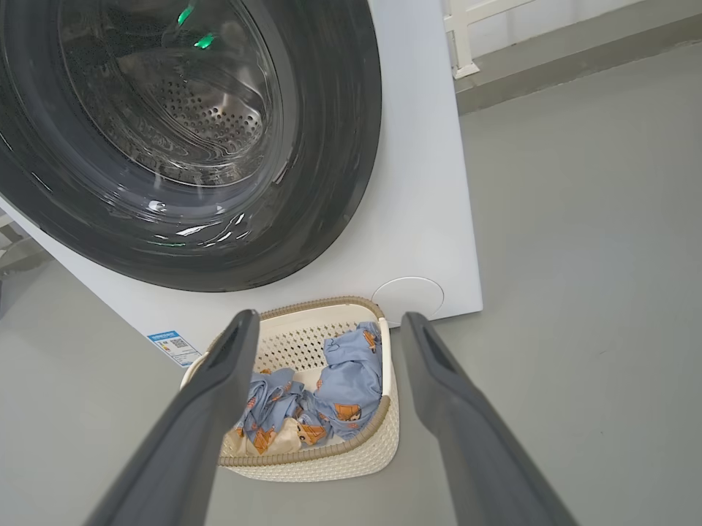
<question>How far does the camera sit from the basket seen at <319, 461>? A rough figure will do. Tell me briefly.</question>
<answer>384 mm or so.</answer>
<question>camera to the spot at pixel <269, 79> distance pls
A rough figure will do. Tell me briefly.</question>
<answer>Maybe 354 mm.</answer>
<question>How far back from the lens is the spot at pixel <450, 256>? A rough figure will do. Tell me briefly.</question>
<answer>Estimated at 488 mm.</answer>
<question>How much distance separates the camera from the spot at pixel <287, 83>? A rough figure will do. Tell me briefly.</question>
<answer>334 mm.</answer>
